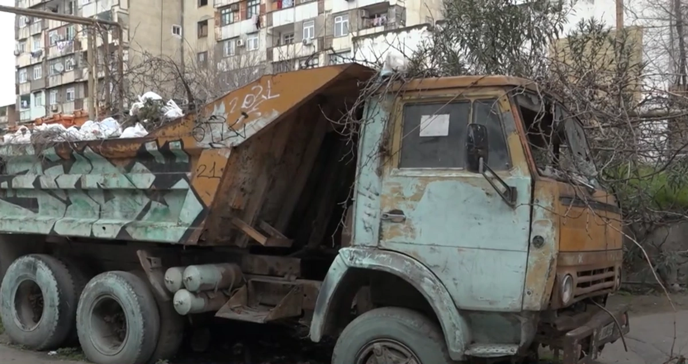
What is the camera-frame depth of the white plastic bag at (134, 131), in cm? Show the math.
Edges: (119, 137), (143, 126)
True size across the view ≈ 22.5 cm
Apparent size = √((143 − 119)² + (137 − 126)²) = 26 px
Focal length ≈ 680 px
Distance = focal length × true size / apparent size = 680 × 22.5 / 26 = 588.5 cm
